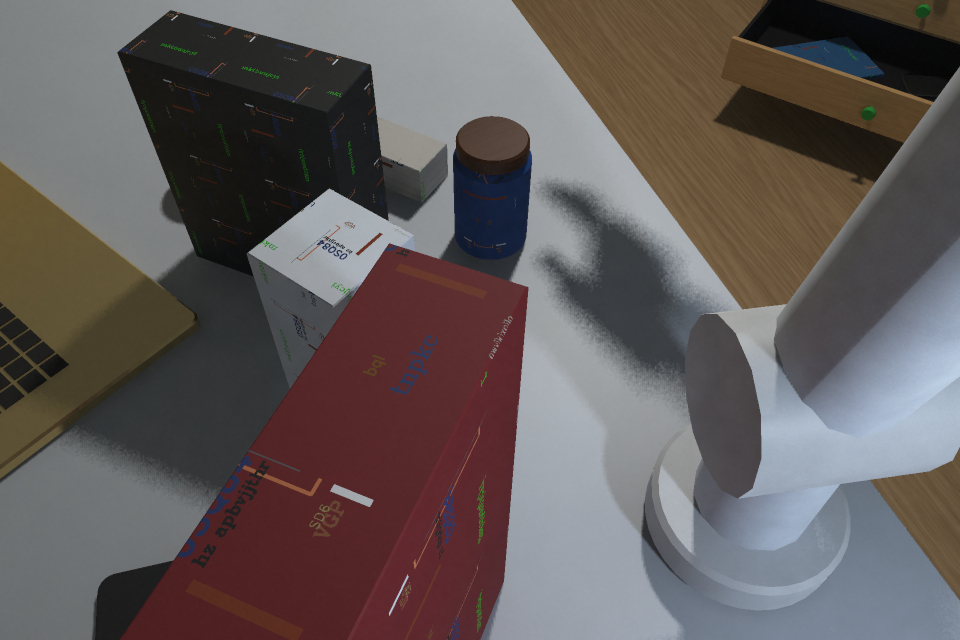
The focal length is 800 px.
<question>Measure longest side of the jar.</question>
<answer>4.8 inches</answer>
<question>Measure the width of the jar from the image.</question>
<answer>2.4 inches</answer>
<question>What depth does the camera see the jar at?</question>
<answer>25.3 inches</answer>
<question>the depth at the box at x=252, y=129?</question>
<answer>21.8 inches</answer>
